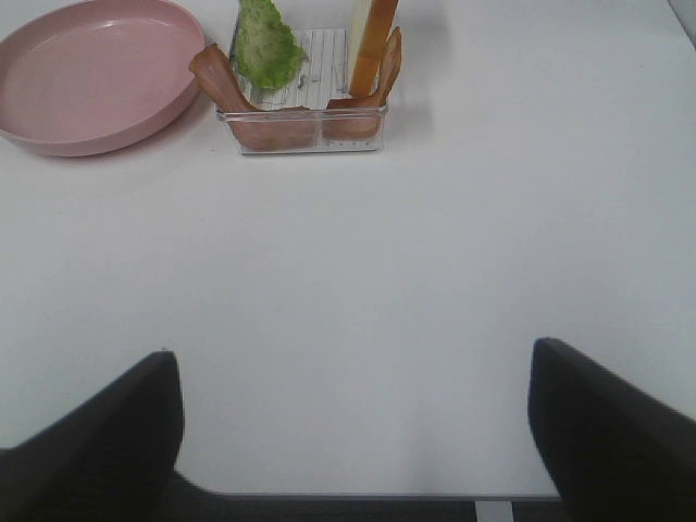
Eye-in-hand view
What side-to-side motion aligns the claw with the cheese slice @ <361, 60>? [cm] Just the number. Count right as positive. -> 1.8
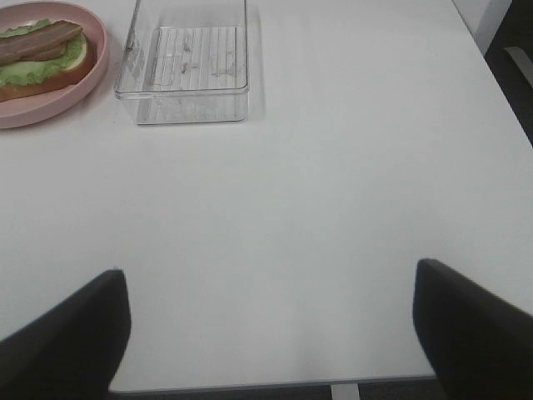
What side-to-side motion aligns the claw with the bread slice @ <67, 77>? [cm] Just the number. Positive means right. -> -21.3
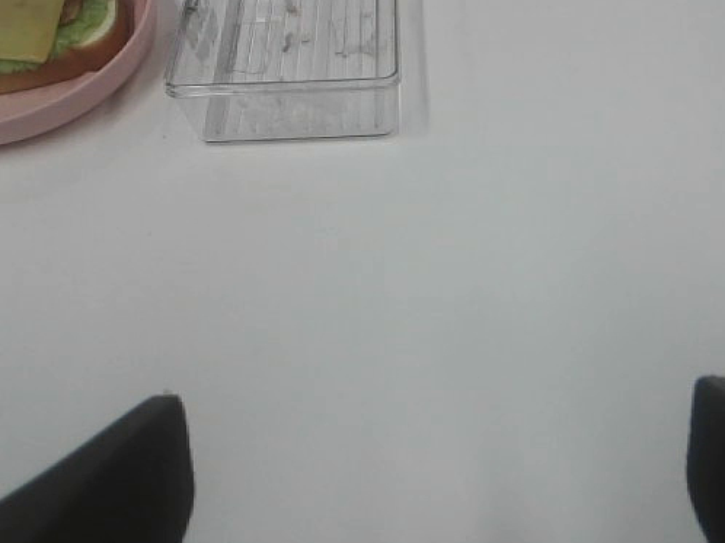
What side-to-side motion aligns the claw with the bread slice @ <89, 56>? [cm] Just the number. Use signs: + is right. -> -21.0
